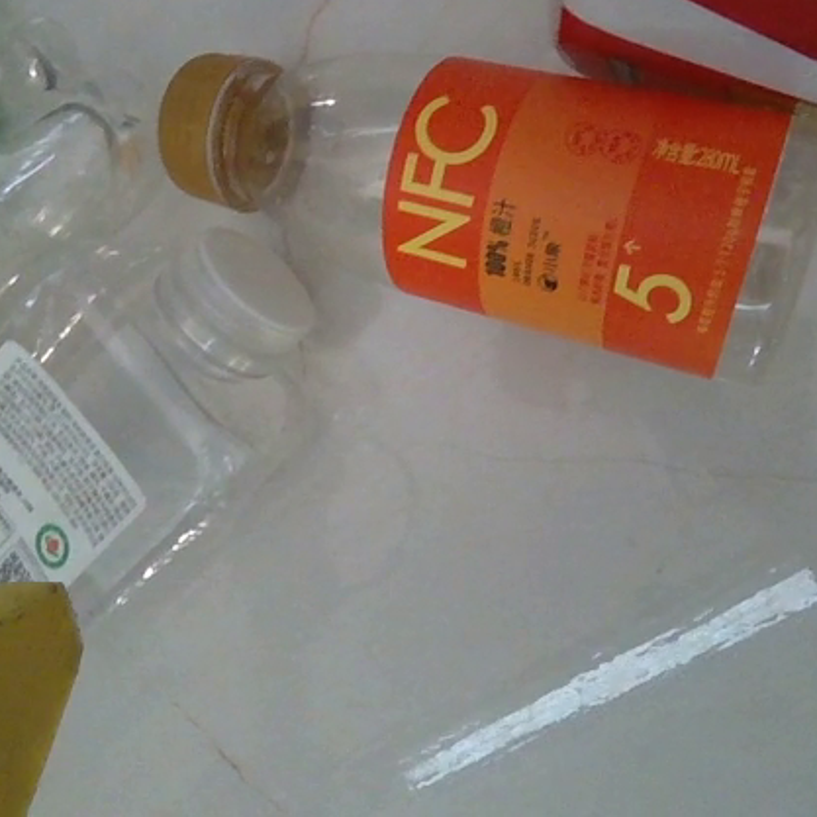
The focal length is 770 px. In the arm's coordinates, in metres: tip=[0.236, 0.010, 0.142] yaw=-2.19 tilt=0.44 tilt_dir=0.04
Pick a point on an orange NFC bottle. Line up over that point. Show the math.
Orange NFC bottle: at (586, 210)
Spot straight below the gripper: (581, 413)
Error right in the image ≈ 0.007 m
Error up in the image ≈ 0.053 m
Image right, in the arm's axes = (cos(yaw), sin(yaw)) = (cos(-2.19), sin(-2.19)) = (-0.580, -0.814)
Image up, in the arm's axes = (-sin(yaw), cos(yaw)) = (0.814, -0.580)
Move = error right · image right + error up · image up = 0.007 · (-0.580, -0.814) + 0.053 · (0.814, -0.580) = (0.039, -0.036) m
Goal = tip + move = (0.236, 0.010) + (0.039, -0.036) = (0.275, -0.026) m
Length of the move = √(0.039² + (-0.036)²) = 0.053 m
Already lined up (within 0.02 m)? 0.053 ≥ 0.02, so no
